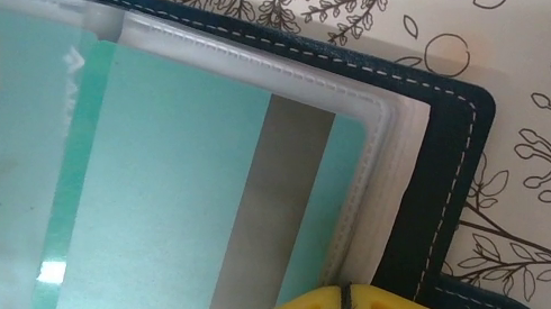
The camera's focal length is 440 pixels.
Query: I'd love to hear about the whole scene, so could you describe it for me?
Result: A dark, stitched card holder lies open on a pale surface printed with black line drawings of leaves and branches. Inside its clear sleeves is a teal card with a grey stripe. Yellow gripper tips poke in at the bottom edge.
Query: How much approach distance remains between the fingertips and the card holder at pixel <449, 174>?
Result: 0.007 m
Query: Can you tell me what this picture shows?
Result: It shows an open dark card holder with clear plastic sleeves, one of them holding a teal card with a dark grey stripe.
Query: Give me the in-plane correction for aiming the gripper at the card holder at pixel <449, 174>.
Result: 0.021 m right; 0.028 m up
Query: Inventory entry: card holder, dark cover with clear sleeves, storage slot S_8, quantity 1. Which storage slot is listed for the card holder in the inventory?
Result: Slot S_8
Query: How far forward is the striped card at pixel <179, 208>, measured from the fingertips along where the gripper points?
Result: 0.006 m
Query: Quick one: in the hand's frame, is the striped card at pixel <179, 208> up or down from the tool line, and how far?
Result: 0.021 m up
